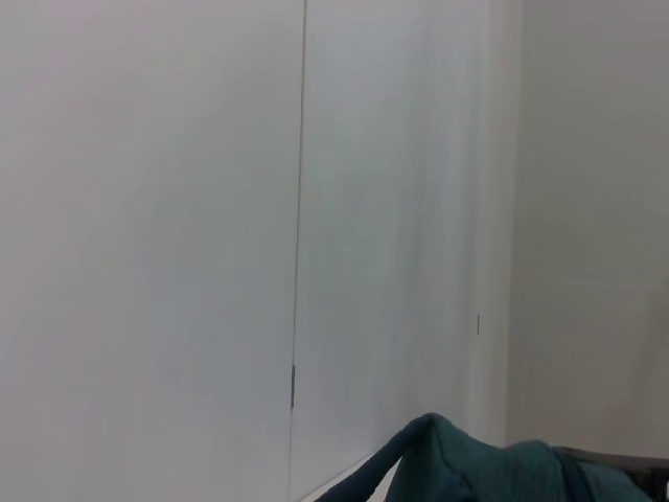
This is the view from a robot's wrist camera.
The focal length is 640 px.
Operator: How long would a straight line from the spot at pixel (436, 85) to the spot at pixel (612, 126) be?
a. 74 cm b. 105 cm
Robot: a
Operator: Checking: how far is the spot at pixel (612, 126) from my camera right now?
a. 102 cm b. 233 cm c. 351 cm d. 154 cm
Robot: d
Operator: how far past the spot at pixel (436, 85) is the spot at pixel (554, 119), depth-wise
a. 60 cm b. 6 cm c. 27 cm d. 12 cm
Robot: a
Operator: Distance, the spot at pixel (619, 357) to the spot at pixel (240, 248)?
a. 30 cm b. 49 cm c. 129 cm d. 79 cm
Robot: c
Operator: Tell me if the spot at pixel (619, 357) is beyond 280 cm from the camera.
a. No b. Yes
Robot: a
Operator: Is the spot at pixel (240, 248) less than 41 cm out from the lens?
a. No b. Yes
Robot: a
